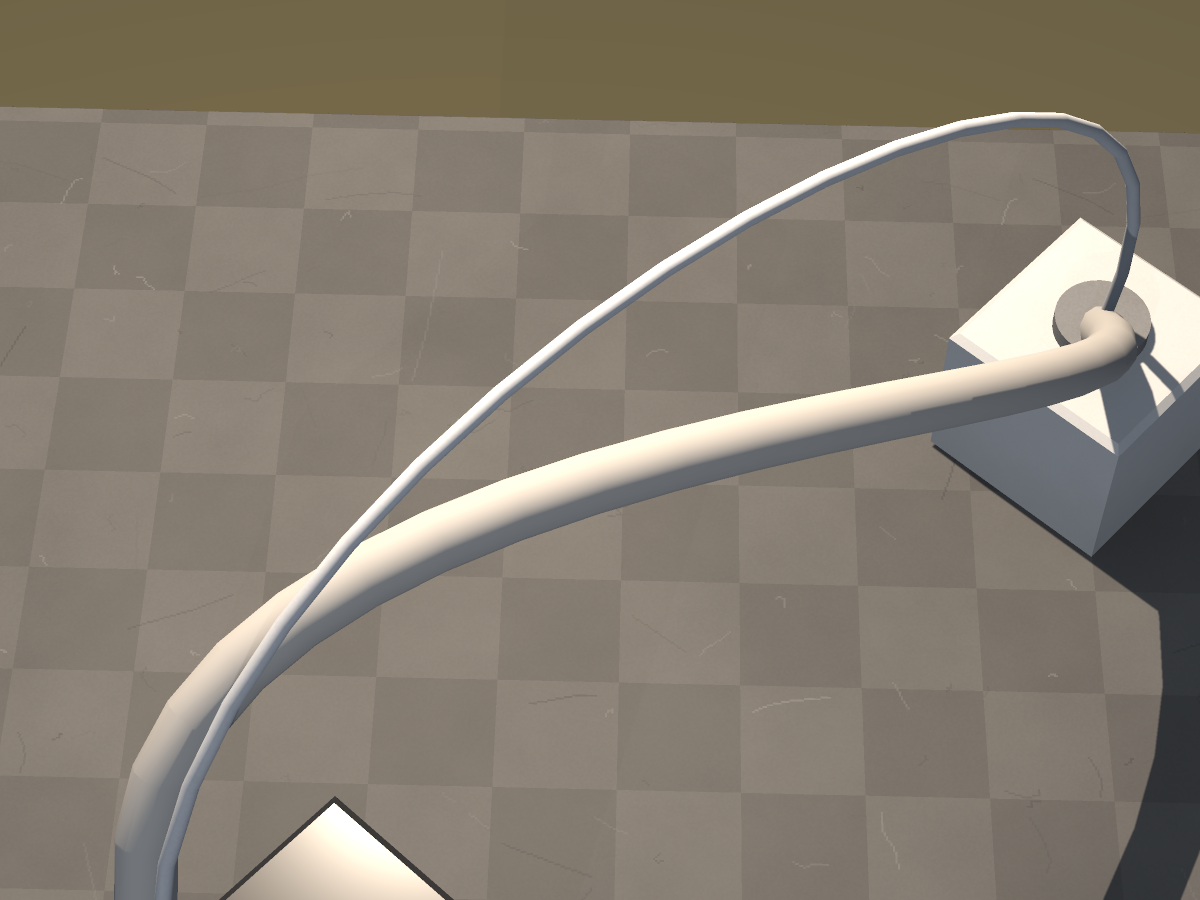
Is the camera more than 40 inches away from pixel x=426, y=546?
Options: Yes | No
No
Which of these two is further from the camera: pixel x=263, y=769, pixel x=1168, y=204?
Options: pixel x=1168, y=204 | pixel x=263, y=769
pixel x=1168, y=204
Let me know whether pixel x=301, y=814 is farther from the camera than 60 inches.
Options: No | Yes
No
